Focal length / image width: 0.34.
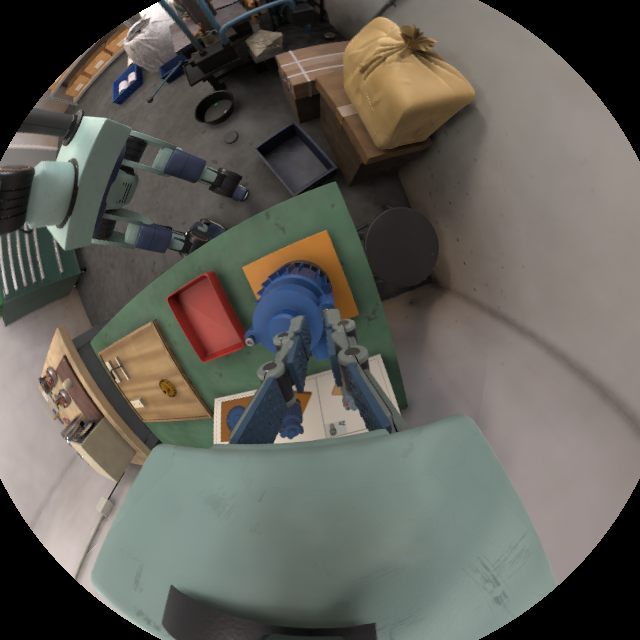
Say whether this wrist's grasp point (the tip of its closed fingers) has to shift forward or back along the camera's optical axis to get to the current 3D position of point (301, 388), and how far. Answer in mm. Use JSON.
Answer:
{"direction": "back", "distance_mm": 46}

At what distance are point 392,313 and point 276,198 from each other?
2.816 feet

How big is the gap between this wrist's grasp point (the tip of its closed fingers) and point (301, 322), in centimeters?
1.6

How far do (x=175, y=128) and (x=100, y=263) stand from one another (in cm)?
124.5

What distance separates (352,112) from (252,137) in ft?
2.323

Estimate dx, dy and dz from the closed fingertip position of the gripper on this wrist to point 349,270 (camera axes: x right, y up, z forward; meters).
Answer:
(0.054, 0.100, 0.203)

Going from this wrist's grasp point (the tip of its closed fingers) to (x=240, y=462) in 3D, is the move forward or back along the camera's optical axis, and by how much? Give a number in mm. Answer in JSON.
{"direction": "back", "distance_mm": 129}

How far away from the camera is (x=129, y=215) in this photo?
1.385ft

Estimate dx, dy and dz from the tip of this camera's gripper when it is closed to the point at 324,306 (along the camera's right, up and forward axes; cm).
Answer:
(0.7, 2.6, 4.7)

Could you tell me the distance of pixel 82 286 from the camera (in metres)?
1.161

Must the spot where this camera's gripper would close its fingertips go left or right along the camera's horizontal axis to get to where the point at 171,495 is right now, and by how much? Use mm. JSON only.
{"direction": "left", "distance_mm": 33}

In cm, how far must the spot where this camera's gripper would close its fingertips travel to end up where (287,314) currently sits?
4.9

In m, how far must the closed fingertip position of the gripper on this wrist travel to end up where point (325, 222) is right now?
0.249

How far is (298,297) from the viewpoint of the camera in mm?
214

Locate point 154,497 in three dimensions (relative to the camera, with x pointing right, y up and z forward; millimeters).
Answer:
(-41, -44, 28)

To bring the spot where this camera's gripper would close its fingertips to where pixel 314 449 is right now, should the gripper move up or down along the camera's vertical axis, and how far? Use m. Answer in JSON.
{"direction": "down", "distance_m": 0.017}

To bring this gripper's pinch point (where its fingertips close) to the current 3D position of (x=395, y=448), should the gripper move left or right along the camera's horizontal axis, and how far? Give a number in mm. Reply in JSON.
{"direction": "right", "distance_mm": 18}

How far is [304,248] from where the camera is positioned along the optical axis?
34.2 cm

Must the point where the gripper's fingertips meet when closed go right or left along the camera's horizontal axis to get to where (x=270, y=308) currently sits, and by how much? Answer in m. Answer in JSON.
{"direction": "left", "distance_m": 0.049}

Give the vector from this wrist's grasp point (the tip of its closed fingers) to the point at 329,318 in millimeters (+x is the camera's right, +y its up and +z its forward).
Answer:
(9, 13, -8)
